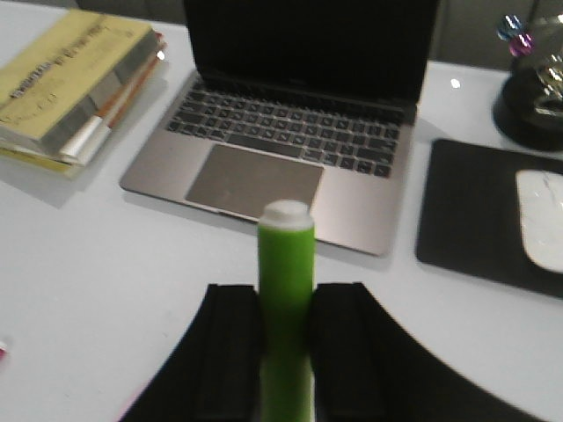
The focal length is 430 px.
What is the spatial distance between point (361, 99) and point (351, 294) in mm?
461

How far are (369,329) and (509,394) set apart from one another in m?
0.323

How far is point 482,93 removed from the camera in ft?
1.784

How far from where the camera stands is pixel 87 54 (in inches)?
21.19

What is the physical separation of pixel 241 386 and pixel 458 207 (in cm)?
41.7

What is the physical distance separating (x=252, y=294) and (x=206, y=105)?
1.562 ft

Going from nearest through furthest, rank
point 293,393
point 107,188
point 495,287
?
point 293,393 → point 495,287 → point 107,188

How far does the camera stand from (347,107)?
53.4cm

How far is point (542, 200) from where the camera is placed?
0.419 m

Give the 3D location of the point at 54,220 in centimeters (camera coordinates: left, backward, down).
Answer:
(24.6, -48.0, 2.1)

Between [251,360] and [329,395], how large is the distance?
0.017 metres

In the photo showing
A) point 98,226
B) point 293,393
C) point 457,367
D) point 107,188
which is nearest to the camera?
point 293,393

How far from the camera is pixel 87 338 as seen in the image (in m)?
0.398

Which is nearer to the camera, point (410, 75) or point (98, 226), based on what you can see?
point (98, 226)

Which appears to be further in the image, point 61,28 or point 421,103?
point 61,28

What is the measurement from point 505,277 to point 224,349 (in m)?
0.383

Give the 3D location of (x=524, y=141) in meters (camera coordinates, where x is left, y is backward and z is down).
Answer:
(-0.274, -0.488, -0.066)

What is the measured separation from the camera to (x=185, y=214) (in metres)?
0.472

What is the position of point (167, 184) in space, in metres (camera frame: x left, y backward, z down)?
(0.125, -0.486, -0.019)

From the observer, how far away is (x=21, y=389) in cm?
37.6

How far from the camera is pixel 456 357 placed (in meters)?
0.365

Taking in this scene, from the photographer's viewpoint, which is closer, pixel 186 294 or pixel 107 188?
pixel 186 294

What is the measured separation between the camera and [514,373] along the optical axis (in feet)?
1.161
